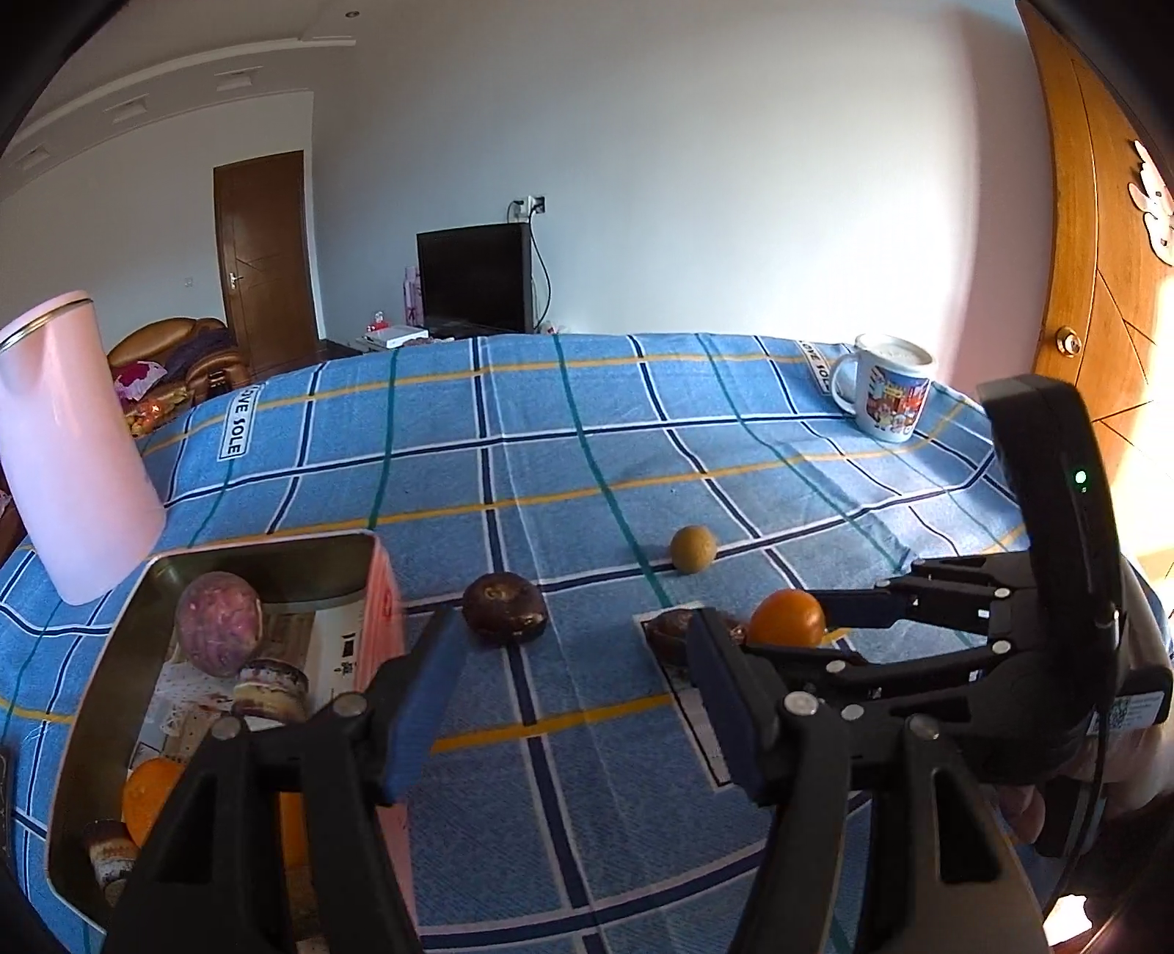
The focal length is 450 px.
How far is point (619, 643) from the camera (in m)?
0.198
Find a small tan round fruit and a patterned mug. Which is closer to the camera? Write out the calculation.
Small tan round fruit: pixel (695, 548), depth ≈ 23.2 cm
Patterned mug: pixel (894, 372), depth ≈ 34.7 cm
Depths: 23.2 < 34.7
Closer: small tan round fruit
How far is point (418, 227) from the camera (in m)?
2.026
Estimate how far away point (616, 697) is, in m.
0.174
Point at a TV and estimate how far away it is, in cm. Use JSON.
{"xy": [475, 273], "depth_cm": 161.2}
